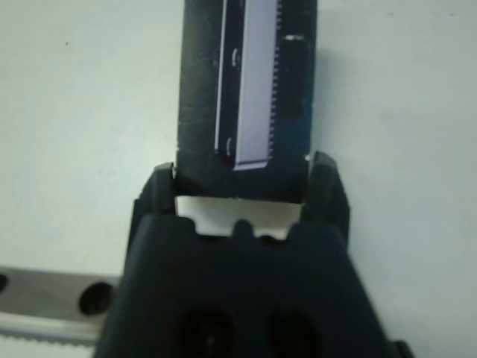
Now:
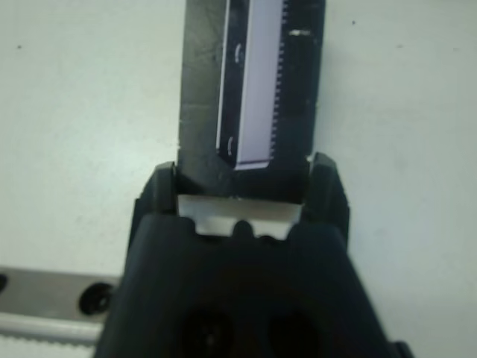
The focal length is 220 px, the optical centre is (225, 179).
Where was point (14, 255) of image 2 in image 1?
[54, 192]
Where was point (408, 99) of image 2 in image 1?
[397, 54]
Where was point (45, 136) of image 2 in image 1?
[84, 105]
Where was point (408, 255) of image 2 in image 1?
[389, 193]
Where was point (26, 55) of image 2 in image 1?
[74, 47]
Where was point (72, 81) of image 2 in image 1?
[107, 64]
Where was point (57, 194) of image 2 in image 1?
[89, 146]
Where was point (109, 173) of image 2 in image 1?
[128, 130]
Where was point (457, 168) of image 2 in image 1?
[449, 114]
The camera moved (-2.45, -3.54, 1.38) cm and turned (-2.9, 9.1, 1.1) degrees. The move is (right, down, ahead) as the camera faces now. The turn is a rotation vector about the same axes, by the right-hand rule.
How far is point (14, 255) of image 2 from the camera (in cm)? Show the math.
In image 1: (54, 192)
Lens distortion: small
With the camera's turn undone = (54, 192) rotated by (2.9, -9.1, -1.1) degrees = (-10, 186)
Disparity in y = 186 − 255 = -69 px
Pixels from centre = 186 − 179 = 7 px
Depth = (focal length × move down − pixels from centre × move ahead) / disparity = (220 × (-3.54) − 7 × 1.38) / (-69) = (-778.8 − 9.66) / (-69) = -788.46 / (-69) = 11.4 cm
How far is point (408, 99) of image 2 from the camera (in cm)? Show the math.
In image 1: (397, 54)
Lens distortion: small
With the camera's turn undone = (397, 54) rotated by (2.9, -9.1, -1.1) degrees = (348, 50)
Disparity in x = 348 − 408 = -60 px
Pixels from centre = 348 − 225 = 123 px
Depth = (focal length × move right − pixels from centre × move ahead) / disparity = (220 × (-2.45) − 123 × 1.38) / (-60) = (-539 − 169.74) / (-60) = -708.74 / (-60) = 11.8 cm
